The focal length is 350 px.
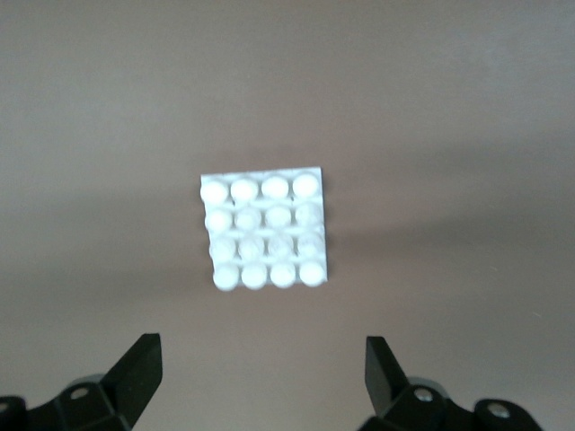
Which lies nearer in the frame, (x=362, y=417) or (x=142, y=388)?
(x=142, y=388)

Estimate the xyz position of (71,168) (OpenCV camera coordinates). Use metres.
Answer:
(-0.240, -0.053, 0.379)

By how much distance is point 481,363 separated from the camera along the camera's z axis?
0.418m

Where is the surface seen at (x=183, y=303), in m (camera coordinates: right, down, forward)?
(-0.128, 0.104, 0.418)

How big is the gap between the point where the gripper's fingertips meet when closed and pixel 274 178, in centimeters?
21.6

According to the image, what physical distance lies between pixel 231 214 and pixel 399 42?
238mm

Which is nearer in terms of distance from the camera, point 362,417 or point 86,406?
point 86,406

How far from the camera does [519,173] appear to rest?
0.355 meters

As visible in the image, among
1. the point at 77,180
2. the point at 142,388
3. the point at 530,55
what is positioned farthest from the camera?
the point at 77,180

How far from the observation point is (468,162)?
354 mm

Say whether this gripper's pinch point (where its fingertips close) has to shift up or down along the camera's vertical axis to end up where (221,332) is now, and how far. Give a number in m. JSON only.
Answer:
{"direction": "down", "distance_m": 0.083}

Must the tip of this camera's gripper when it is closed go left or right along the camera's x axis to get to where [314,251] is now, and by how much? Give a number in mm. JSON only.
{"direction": "right", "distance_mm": 36}

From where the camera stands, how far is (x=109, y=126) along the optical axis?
0.364 meters

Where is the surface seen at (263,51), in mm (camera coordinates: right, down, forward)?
(-25, -161, 336)

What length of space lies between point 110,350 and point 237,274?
208 mm

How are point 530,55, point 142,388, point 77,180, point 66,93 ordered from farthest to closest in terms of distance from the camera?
point 77,180, point 66,93, point 530,55, point 142,388

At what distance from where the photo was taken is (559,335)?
0.401 metres

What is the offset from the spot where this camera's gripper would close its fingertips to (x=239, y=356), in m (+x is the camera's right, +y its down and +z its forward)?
(-0.052, 0.116, 0.271)

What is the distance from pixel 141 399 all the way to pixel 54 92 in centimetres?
35.6

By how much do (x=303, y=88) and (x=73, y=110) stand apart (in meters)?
0.242

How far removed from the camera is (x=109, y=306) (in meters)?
0.425

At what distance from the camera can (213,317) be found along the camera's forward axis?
0.421m

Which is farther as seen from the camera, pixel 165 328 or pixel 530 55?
pixel 165 328

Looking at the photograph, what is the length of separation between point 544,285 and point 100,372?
0.555 meters

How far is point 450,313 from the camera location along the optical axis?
1.319 feet

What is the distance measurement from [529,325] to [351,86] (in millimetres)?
341

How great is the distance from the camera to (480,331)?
406 millimetres
